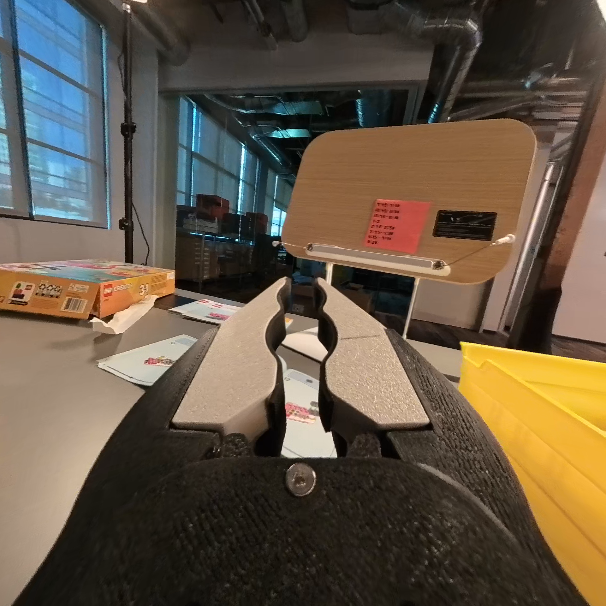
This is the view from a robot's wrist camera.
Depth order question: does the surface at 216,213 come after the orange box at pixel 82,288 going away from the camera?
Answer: yes
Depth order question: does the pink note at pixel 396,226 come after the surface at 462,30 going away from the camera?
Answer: no
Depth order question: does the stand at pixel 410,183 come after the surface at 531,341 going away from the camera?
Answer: no
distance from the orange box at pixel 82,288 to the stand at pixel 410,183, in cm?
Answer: 53.4cm
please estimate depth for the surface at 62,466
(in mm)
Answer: 172mm
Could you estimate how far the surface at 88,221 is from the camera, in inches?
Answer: 113.8in
